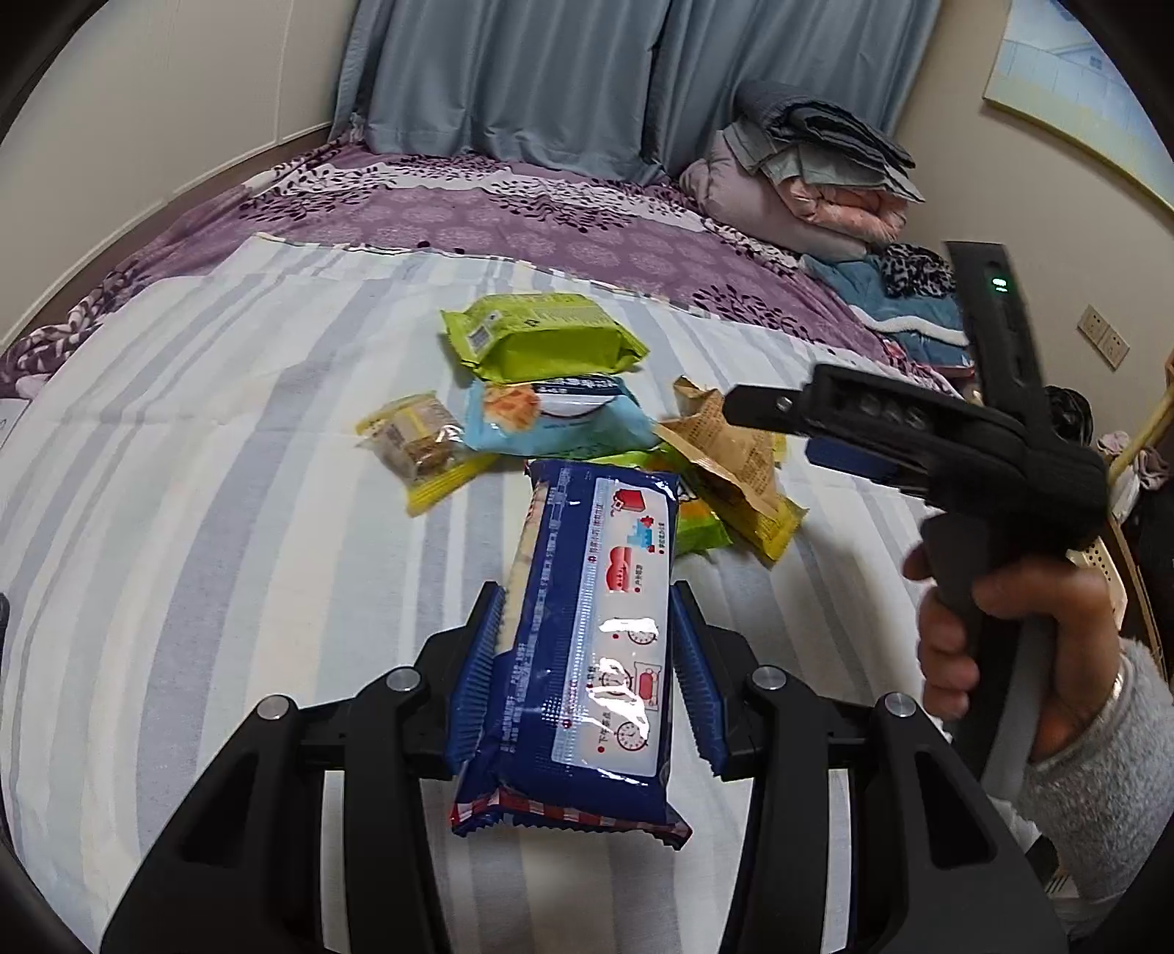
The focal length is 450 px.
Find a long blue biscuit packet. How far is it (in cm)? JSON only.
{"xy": [577, 740], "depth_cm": 8.1}
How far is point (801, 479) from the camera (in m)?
0.310
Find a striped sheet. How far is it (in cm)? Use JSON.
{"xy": [205, 548], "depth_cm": 16.2}
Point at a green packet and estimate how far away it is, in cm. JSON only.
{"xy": [511, 339], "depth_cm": 29.1}
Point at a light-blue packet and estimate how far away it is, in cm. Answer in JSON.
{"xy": [580, 419], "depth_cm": 24.0}
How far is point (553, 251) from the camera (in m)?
0.684
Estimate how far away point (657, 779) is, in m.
0.076
